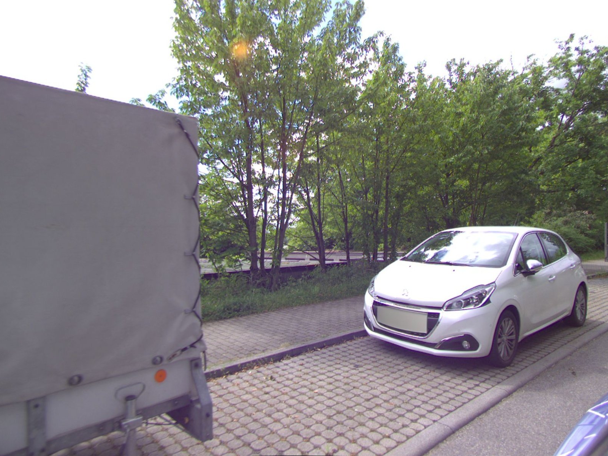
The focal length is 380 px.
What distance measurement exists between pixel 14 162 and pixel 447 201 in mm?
14757

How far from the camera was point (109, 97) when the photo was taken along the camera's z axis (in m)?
1.77

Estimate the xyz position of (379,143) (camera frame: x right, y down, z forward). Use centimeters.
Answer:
(199, -216, 997)

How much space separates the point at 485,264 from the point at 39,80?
433 cm

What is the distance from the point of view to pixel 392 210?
463 inches

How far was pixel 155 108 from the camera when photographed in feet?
6.45

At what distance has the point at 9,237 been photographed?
1478 millimetres

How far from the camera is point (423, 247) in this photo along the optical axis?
5522 mm

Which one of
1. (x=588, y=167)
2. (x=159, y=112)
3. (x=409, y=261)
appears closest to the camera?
(x=159, y=112)

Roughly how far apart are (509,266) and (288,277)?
24.7ft

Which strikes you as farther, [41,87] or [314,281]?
[314,281]

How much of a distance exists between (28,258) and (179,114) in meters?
0.99

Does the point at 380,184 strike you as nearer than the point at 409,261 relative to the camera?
No

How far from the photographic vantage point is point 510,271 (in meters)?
4.24

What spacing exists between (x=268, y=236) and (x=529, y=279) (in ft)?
24.1

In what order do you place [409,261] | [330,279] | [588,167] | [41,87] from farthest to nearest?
[588,167], [330,279], [409,261], [41,87]

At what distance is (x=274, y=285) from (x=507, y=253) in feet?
23.3

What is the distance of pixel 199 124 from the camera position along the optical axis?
2.11m

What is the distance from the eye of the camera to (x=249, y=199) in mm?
9708

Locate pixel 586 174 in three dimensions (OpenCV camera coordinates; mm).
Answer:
(16936, -3094, 22868)

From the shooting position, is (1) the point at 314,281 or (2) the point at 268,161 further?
(2) the point at 268,161

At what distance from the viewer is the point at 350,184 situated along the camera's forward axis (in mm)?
12476

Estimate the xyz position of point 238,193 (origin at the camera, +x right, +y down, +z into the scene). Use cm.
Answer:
(-170, -86, 971)
